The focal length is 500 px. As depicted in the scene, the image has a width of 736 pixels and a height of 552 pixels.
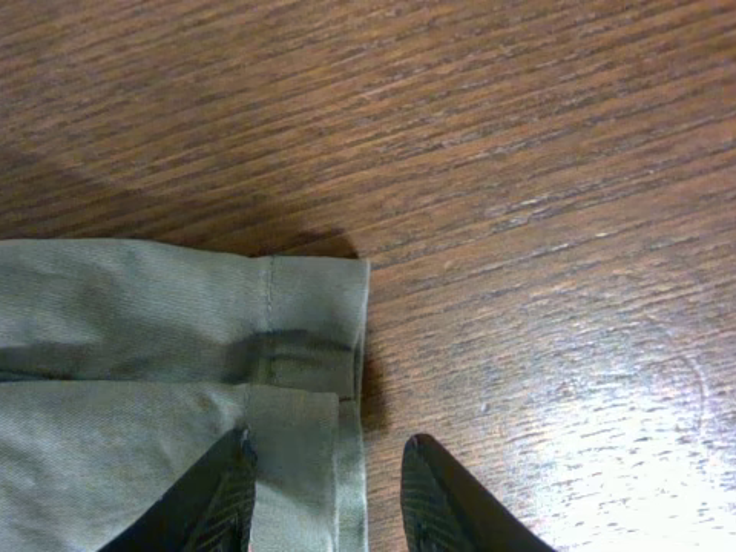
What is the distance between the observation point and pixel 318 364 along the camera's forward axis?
0.10m

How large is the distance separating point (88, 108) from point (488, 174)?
0.08 meters

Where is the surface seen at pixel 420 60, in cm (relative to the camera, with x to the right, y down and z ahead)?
(1.0, -4.2, 9.8)

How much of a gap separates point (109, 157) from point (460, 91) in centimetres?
7.3

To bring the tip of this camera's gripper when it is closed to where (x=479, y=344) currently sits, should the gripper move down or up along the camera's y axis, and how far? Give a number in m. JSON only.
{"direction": "up", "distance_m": 0.020}

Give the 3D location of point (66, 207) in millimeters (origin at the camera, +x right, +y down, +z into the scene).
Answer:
(-64, -15, 100)

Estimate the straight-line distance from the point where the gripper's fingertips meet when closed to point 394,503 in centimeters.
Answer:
2.7

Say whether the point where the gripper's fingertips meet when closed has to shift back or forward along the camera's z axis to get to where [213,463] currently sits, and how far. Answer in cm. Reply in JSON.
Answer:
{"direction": "back", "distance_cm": 1.9}

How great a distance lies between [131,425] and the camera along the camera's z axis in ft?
0.33

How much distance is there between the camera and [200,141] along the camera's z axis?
0.326ft

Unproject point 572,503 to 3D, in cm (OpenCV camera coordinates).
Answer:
(4.5, 5.0, 11.2)

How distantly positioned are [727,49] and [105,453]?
149 mm

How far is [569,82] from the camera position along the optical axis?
0.327ft

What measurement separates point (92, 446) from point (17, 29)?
88 mm

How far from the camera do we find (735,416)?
0.362 ft

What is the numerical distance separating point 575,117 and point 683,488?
0.270 feet

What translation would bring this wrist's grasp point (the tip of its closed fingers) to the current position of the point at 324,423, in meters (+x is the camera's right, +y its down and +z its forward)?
(-0.001, -0.005, 0.003)

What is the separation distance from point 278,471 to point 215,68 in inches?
3.20

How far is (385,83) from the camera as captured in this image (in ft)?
0.32

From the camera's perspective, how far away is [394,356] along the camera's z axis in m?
0.11

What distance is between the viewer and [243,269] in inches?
3.89

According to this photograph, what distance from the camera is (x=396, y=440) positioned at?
10.9 centimetres
